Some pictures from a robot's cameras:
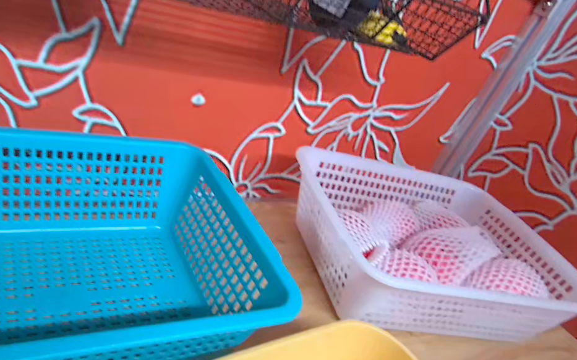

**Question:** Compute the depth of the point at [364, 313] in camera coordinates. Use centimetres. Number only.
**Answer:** 48.8

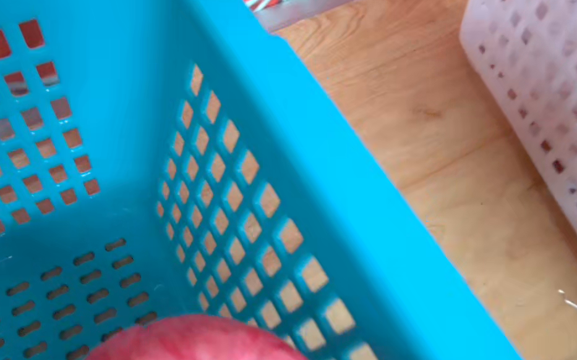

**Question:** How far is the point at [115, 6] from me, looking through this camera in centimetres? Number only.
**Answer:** 12.8

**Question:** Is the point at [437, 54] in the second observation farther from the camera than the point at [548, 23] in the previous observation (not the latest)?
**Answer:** no

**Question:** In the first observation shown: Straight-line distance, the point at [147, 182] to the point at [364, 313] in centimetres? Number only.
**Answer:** 28.5

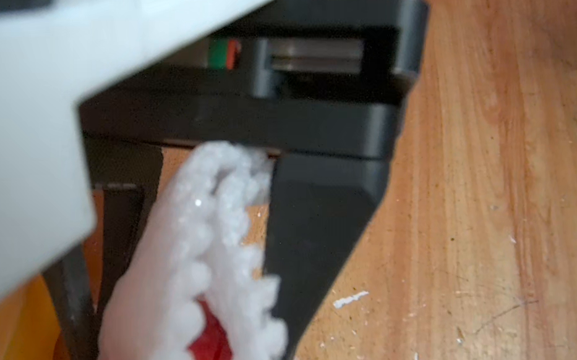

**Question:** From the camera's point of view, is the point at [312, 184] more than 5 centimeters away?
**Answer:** yes

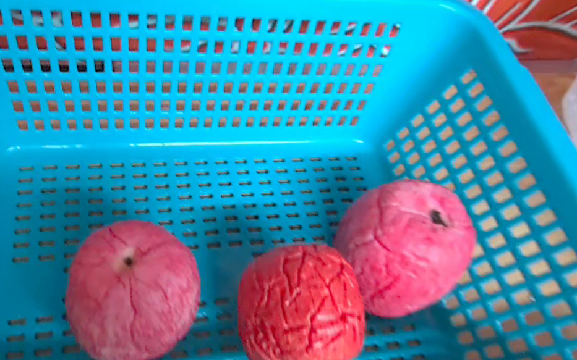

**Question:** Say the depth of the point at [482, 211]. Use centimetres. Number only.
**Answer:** 28.3

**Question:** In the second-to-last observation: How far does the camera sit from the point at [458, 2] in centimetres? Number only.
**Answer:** 38.2

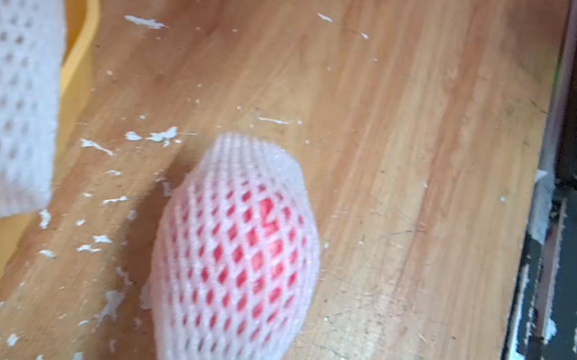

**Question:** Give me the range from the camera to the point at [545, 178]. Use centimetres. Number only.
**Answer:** 34.5

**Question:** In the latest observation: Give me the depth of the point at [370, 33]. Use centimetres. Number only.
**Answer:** 35.6

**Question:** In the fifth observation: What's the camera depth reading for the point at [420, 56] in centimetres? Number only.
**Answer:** 36.1

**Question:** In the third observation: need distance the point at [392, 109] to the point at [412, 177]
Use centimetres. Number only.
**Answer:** 19.7

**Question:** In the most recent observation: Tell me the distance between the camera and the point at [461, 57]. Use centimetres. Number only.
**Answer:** 37.3

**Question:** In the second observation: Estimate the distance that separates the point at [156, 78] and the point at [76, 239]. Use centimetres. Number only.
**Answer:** 7.9

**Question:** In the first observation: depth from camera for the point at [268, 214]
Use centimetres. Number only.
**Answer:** 64.8

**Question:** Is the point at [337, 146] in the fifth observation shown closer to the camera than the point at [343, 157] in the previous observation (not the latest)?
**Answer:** yes

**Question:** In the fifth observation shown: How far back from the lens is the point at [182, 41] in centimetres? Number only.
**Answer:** 29.9

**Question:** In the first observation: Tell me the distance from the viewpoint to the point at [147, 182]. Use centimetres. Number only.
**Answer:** 47.1

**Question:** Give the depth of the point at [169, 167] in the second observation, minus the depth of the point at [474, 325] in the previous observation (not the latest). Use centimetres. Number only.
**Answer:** -10.5

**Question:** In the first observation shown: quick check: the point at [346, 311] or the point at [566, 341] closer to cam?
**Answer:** point at [346, 311]

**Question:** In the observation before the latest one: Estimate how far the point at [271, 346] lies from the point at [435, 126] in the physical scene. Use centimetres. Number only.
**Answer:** 19.2

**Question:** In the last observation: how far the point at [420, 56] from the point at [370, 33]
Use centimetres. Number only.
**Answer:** 4.2

